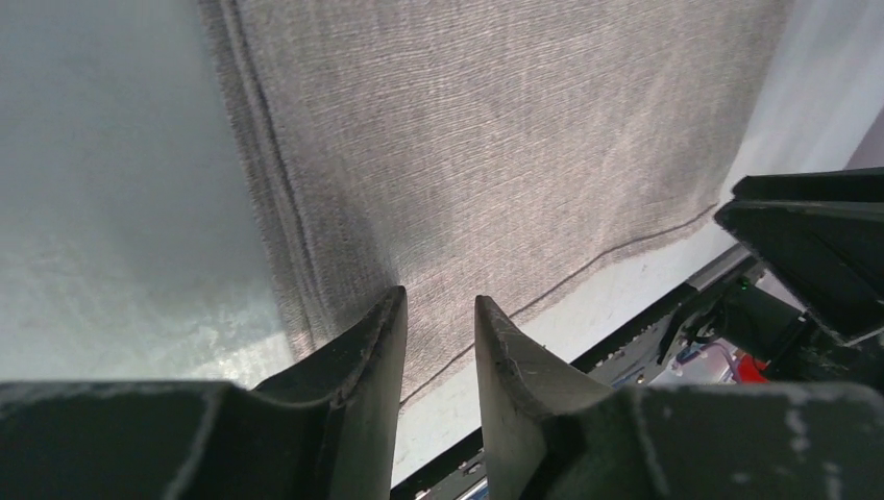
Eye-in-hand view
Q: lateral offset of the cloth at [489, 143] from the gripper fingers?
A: From here, 0.016 metres right.
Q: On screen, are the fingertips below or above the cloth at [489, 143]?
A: The fingertips appear below the cloth at [489, 143] in the photo.
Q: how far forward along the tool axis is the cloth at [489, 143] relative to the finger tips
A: 0.039 metres forward.
